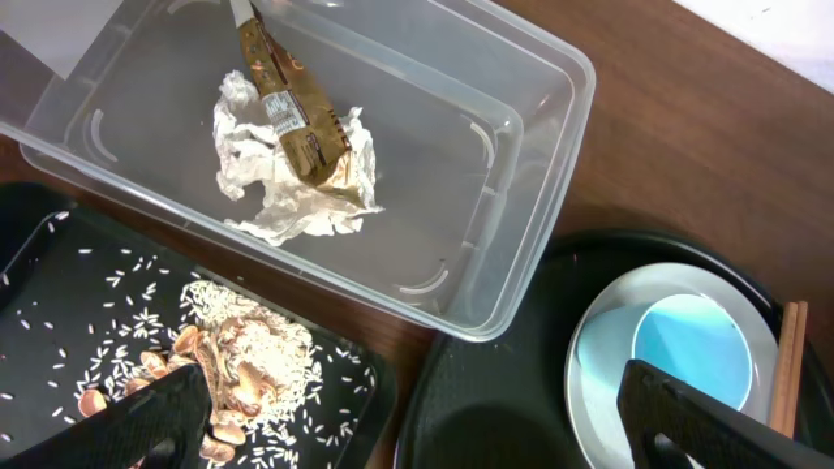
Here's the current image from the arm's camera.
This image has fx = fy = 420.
Prompt: How big is the sideways gap from the hand to the white tissue, and which way, in cm?
Response: left: 7.1 cm

Prompt: Before grasping the shallow black tray seen at (488, 421), should you move the gripper right? Write 1 for yes and 0 for no.
Response: 1

Prompt: Hey, is the blue cup within 40 cm of your fingertips right now? Write 1 for yes and 0 for no.
Response: 1

Prompt: wrist camera: gripper needs up or down to point at the shallow black tray seen at (488, 421)?
Response: down

Prompt: if the hand moves 10 cm straight ahead, does it still fall short of the white tissue
Write 1 for yes and 0 for no.
Response: 1

